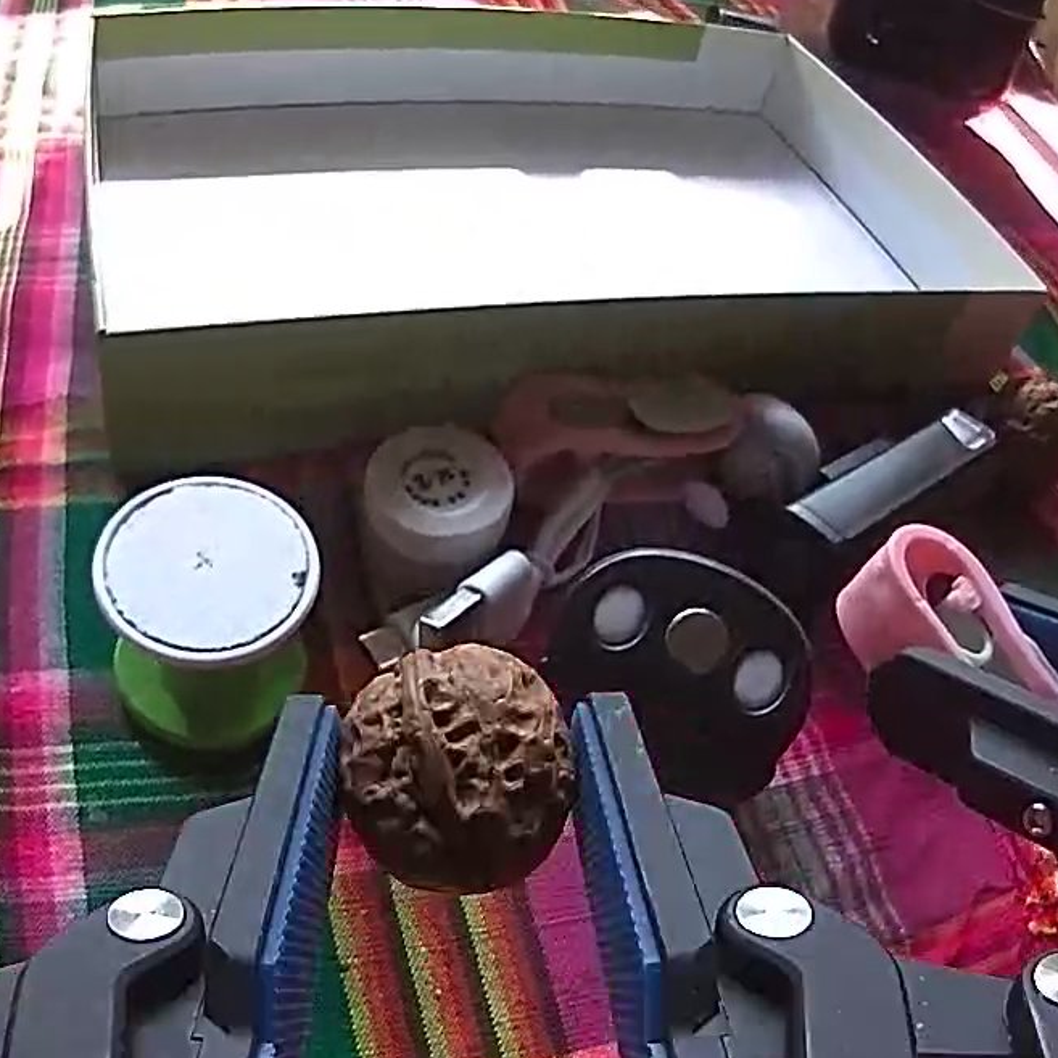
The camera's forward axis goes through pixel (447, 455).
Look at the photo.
Input: camera frame is x right, y up, z backward. where is the brown wrinkled walnut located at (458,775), in m?
Output: 0.001, -0.033, -0.106
